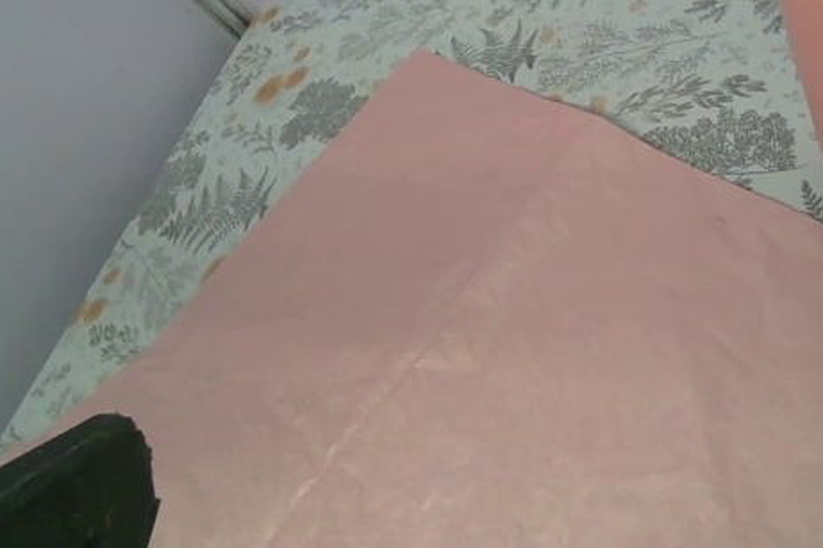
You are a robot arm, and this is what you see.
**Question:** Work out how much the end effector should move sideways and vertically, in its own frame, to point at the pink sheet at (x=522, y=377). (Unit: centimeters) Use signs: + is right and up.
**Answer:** (0.3, -23.5)

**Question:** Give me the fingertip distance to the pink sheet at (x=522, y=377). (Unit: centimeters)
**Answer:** 37.8

